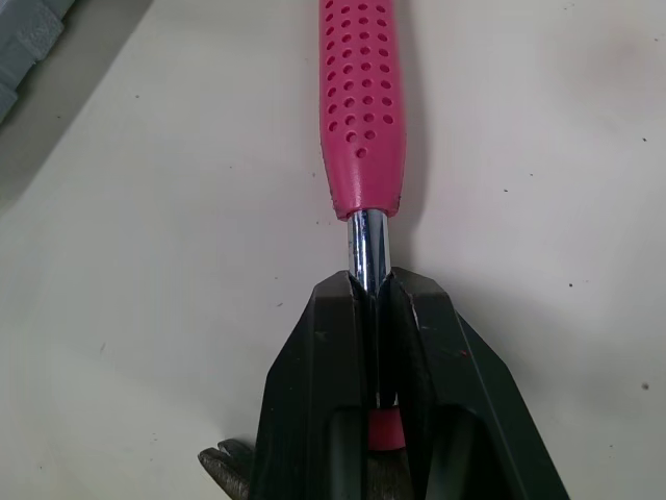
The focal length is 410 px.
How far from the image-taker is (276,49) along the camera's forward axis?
0.12 metres

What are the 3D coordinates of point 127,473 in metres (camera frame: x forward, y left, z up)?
(0.093, 0.048, -0.052)

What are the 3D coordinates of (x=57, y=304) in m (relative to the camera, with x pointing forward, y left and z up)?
(0.103, 0.071, -0.014)

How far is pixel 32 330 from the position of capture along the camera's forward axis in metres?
0.10

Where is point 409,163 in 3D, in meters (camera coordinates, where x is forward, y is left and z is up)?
(0.102, -0.018, 0.021)

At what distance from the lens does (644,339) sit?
0.09 meters

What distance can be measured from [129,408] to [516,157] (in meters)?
0.11

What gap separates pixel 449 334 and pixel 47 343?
9.7 cm

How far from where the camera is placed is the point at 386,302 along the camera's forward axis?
0.304ft

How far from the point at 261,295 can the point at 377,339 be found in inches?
1.17

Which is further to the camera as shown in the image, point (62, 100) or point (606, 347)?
point (62, 100)

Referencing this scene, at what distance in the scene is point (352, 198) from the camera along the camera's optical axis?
0.316 feet

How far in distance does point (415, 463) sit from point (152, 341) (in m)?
0.07

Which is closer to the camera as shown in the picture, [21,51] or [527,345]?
[527,345]

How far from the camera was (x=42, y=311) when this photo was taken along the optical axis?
0.339 ft

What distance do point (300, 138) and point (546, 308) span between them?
73mm

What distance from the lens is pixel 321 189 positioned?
104mm

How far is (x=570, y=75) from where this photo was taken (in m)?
0.11

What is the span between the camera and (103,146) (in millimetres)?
113
